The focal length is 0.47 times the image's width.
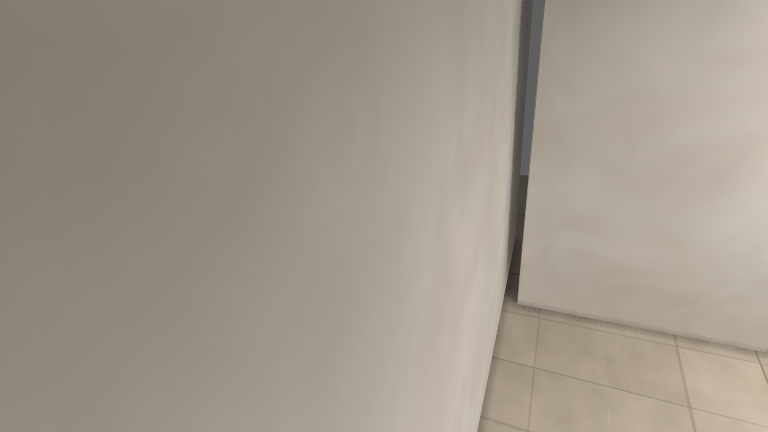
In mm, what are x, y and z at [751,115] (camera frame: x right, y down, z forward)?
(1238, -338, 1248)

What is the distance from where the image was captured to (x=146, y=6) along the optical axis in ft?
0.498

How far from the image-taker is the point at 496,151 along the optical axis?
3.905 feet

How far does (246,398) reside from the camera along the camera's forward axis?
9.23 inches

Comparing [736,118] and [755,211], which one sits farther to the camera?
[755,211]

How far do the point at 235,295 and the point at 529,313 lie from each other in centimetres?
220.5

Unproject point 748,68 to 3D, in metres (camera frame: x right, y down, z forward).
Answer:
(1.160, -0.469, 1.179)

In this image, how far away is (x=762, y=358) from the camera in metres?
1.754

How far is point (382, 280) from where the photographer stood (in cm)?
42.2

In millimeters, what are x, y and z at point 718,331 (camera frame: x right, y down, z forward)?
(1624, 561, 1799)

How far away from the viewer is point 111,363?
0.509 feet

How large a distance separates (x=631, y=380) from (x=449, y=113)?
1843mm

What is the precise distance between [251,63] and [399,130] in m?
0.230

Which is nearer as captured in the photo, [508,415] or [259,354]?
[259,354]

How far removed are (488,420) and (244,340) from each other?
1.821m

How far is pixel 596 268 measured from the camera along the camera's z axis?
6.062 ft

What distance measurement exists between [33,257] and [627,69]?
5.305ft

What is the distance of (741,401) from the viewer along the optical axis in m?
1.625

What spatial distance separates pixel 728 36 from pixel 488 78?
882 millimetres

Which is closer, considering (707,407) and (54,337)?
(54,337)

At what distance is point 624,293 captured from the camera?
187.4 centimetres

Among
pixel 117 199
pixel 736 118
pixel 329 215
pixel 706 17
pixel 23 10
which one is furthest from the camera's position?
pixel 736 118

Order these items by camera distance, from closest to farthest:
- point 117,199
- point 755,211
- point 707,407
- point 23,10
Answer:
1. point 23,10
2. point 117,199
3. point 755,211
4. point 707,407
